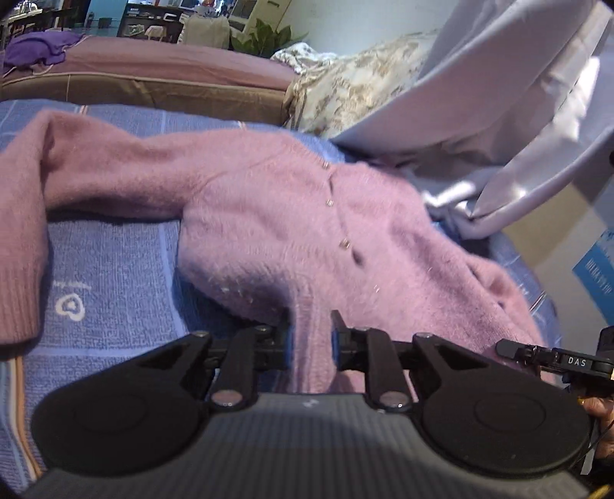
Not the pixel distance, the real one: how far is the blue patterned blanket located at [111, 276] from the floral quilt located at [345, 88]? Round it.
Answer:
37in
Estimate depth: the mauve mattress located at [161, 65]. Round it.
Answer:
25in
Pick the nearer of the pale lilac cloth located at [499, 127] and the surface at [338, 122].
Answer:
the pale lilac cloth located at [499, 127]
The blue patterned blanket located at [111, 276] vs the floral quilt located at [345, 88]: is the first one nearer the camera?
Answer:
yes
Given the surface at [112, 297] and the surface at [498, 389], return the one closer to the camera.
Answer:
the surface at [498, 389]
